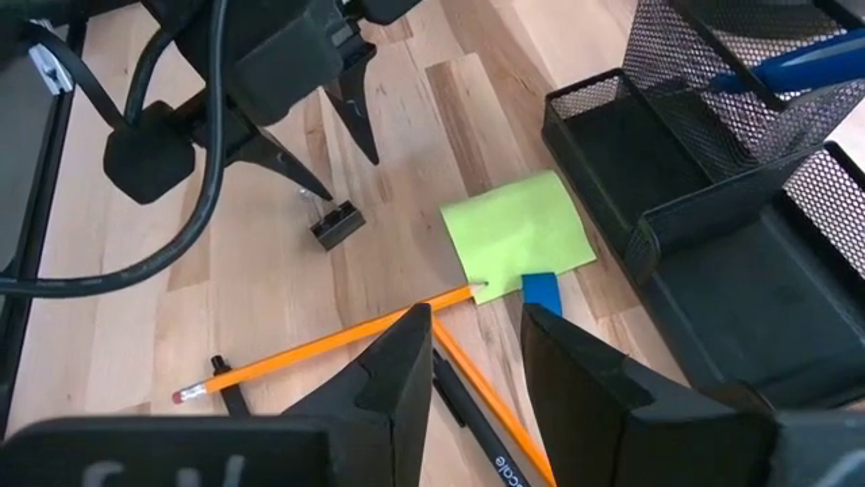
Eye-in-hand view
<question>How far forward of the tool tip is the orange pencils at (320, 344), along the tool axis?</question>
<answer>4.6 inches.</answer>
<question>is it lined up with the small blue block at (541, 290) within 2 inches or not
Yes or no?</question>
<answer>No.</answer>
<question>After going 4 inches forward, am I still short of the small blue block at (541, 290)? Yes or no?</question>
<answer>Yes.</answer>
<question>Up or down from the gripper's aim in the wrist cam: how far to the orange pencils at (320, 344)?</question>
<answer>Down 3.3 inches.</answer>
